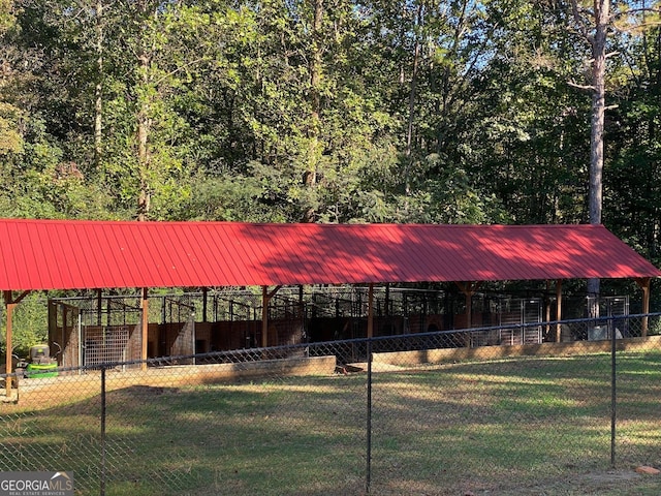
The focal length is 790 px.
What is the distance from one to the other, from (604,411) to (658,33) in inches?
1110

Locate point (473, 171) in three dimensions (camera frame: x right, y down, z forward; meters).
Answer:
(6.81, -3.66, 37.66)

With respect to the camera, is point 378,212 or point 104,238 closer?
point 104,238

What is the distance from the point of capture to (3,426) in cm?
1251

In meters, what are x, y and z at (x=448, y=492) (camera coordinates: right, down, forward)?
(1.26, 2.60, 8.41)

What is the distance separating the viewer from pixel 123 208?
31.0m

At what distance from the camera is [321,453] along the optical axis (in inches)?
404

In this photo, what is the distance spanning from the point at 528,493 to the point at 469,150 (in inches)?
1132

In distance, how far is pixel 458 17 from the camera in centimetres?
3672

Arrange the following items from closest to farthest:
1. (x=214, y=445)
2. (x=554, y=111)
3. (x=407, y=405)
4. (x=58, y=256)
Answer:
(x=214, y=445)
(x=407, y=405)
(x=58, y=256)
(x=554, y=111)

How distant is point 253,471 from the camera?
367 inches

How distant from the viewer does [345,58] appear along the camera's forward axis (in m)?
33.5

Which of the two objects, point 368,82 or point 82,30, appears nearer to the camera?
point 82,30

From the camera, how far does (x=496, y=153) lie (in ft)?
127

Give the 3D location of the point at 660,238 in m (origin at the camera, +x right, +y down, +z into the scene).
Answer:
(14.99, -0.45, 35.91)

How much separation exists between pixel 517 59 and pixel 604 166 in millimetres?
6545

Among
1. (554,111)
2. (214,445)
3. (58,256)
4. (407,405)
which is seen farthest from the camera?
(554,111)

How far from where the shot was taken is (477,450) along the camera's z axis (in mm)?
10320

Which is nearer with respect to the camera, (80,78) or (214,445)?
(214,445)

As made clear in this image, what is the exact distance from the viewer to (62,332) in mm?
18328

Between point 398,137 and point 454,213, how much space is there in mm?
5036

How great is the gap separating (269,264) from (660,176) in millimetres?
22067

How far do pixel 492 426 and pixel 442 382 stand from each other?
3.99m
